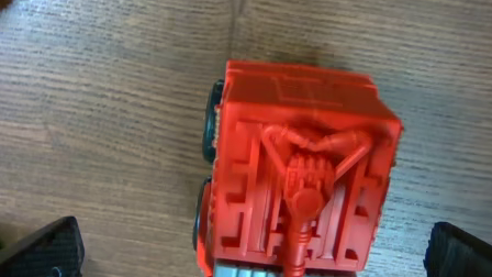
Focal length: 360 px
The lateral move that lines the hand up with the red toy at [303, 139] is 1.0cm to the right.
To be aimed dead at the red toy at [303, 139], I should move in my camera view up.
The red toy at [303, 139] lies at roughly 8.5cm from the camera.
